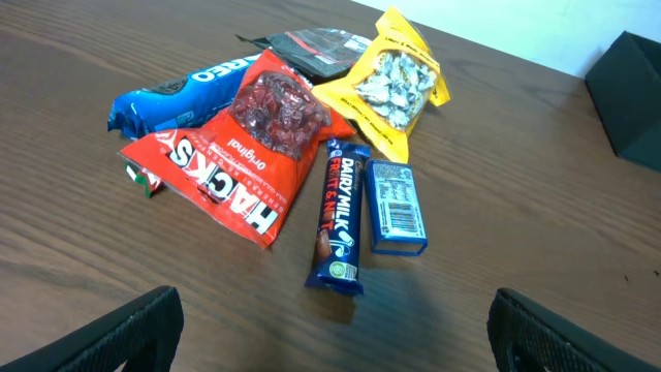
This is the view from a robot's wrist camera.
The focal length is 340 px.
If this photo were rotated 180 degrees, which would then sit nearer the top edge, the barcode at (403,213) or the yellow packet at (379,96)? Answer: the barcode
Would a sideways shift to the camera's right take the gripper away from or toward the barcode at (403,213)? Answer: toward
